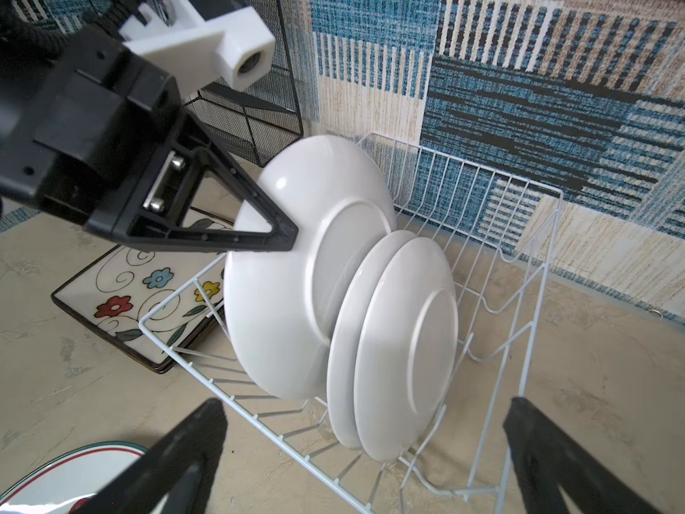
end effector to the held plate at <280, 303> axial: 9.5 centimeters.
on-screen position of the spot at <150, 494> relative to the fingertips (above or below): Below.
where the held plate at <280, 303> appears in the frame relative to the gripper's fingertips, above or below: Above.
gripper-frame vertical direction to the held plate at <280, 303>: Down.
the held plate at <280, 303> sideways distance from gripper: 5.8 centimeters to the left.
